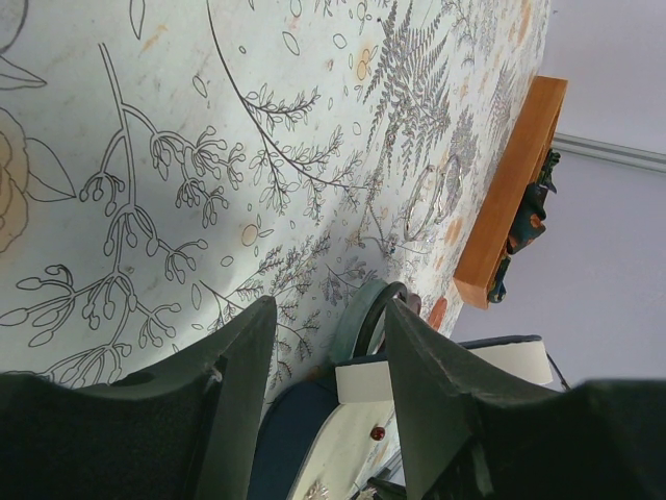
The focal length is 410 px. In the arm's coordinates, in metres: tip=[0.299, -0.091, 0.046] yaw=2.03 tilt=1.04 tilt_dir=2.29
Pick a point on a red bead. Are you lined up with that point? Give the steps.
Red bead: pixel (378, 432)
Going straight down, the gripper lands at: (249, 273)
Error right in the image ≈ 0.070 m
Error up in the image ≈ -0.193 m
Image right, in the arm's axes = (cos(yaw), sin(yaw)) = (cos(2.03), sin(2.03)) = (-0.443, 0.896)
Image up, in the arm's axes = (-sin(yaw), cos(yaw)) = (-0.896, -0.443)
Move = error right · image right + error up · image up = 0.070 · (-0.443, 0.896) + (-0.193) · (-0.896, -0.443) = (0.142, 0.148) m
New position = tip + move = (0.299, -0.091) + (0.142, 0.148) = (0.441, 0.057) m
Length of the move = √(0.142² + 0.148²) = 0.205 m
Lined up (within 0.02 m)? 0.205 ≥ 0.02, so no
